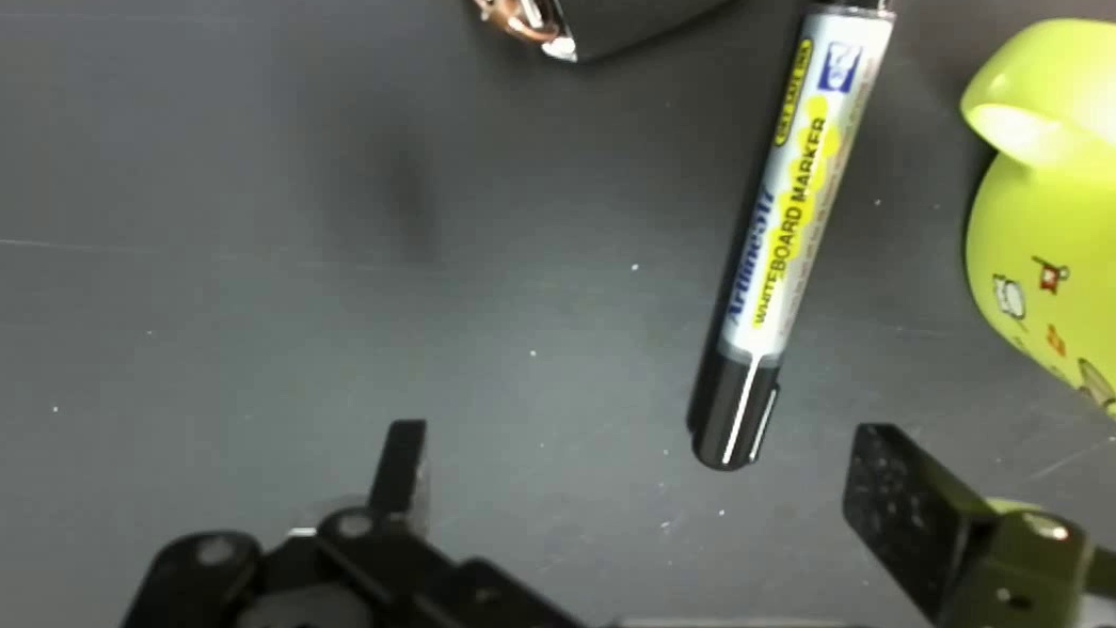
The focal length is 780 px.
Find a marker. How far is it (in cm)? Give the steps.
Position in the image: (798, 205)
Edge pixels: (749, 213), (822, 236)
Size in the image = sqrt((822 - 749)^2 + (236 - 213)^2) = 77 px
Physical size: about 1.9 cm
Depth = focal length * physical size / size in the image = 780 * 1.9 / 77 = 19.2 cm
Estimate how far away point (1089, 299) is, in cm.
16.2
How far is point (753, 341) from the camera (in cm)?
20.9
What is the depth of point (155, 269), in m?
0.226
